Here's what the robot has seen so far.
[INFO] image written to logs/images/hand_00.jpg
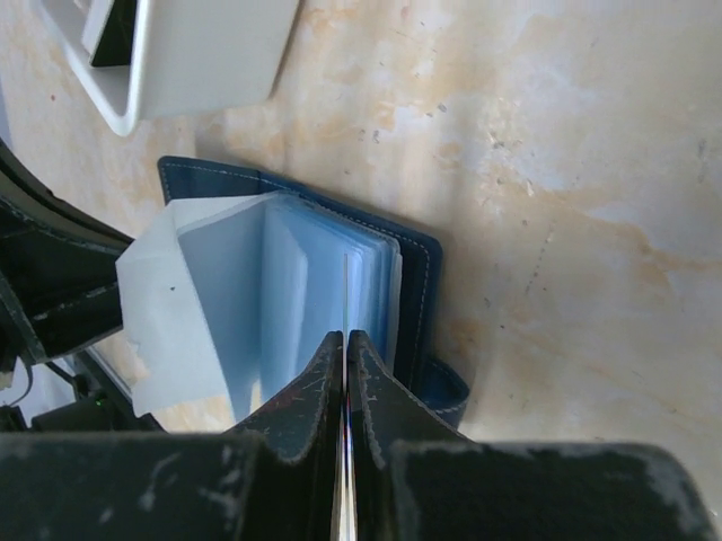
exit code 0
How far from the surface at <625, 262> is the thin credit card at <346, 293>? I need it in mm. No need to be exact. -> Approximately 80 mm.
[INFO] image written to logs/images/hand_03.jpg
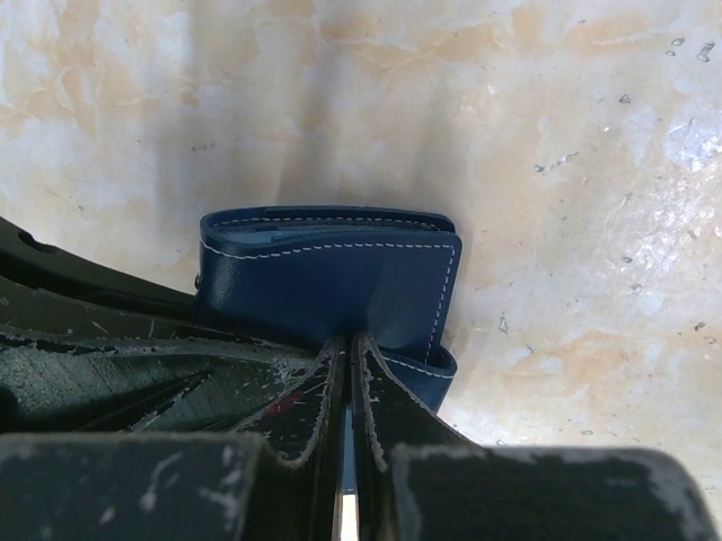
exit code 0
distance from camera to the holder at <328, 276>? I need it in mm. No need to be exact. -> 133 mm, roughly.
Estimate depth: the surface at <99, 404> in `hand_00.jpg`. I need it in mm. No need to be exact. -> 441 mm from the camera.
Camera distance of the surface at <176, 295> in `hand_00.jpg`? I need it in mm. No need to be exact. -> It's 184 mm away.
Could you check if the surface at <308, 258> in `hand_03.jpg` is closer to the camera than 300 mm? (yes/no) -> Yes.
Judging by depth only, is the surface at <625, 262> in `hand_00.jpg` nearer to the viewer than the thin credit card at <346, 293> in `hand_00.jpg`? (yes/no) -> Yes.
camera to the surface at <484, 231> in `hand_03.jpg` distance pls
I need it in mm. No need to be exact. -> It's 146 mm away.
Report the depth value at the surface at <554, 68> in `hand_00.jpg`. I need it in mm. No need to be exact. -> The surface at <554, 68> in `hand_00.jpg` sits about 122 mm away.
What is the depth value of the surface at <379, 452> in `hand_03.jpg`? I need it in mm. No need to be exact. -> Maybe 64 mm.
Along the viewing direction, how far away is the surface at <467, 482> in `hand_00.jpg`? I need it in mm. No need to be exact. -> The depth is 32 mm.
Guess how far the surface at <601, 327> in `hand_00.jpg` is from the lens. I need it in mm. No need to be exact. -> I'd say 128 mm.
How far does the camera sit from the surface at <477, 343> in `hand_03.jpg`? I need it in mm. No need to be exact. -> Around 160 mm.
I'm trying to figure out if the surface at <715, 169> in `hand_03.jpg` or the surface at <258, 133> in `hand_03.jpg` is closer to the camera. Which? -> The surface at <715, 169> in `hand_03.jpg` sits closer.
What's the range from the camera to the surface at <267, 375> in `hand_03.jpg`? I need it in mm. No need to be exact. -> Looks like 137 mm.
